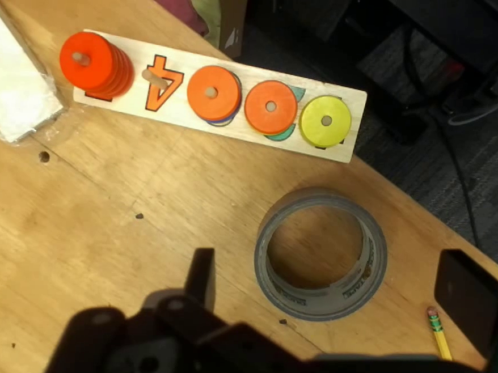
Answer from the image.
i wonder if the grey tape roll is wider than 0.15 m nope
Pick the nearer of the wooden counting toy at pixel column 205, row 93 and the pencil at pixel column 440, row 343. the wooden counting toy
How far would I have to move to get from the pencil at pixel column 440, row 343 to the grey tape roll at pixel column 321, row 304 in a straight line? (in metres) about 0.111 m
